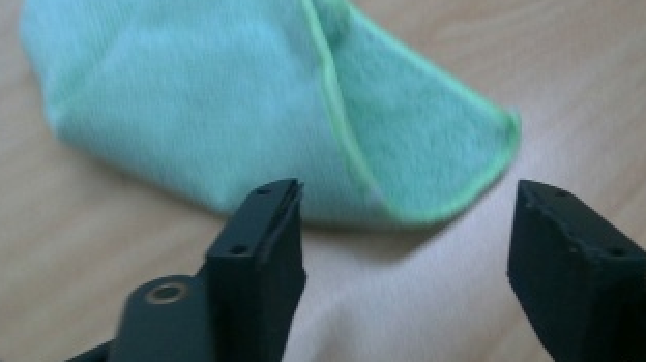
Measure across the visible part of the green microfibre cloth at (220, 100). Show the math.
Real size: about 16.5 cm
Edge pixels: (44, 100), (485, 100)
Size in the image = 485 - 44 = 441 px
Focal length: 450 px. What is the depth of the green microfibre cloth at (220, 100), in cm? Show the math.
Distance = focal length * real size / size in the image = 450 * 16.5 / 441 = 16.8 cm
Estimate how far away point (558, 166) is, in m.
0.170
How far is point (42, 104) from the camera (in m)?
0.186
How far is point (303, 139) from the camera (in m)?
0.149
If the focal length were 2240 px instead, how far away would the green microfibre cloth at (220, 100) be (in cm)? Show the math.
Distance = focal length * real size / size in the image = 2240 * 16.5 / 441 = 83.8 cm
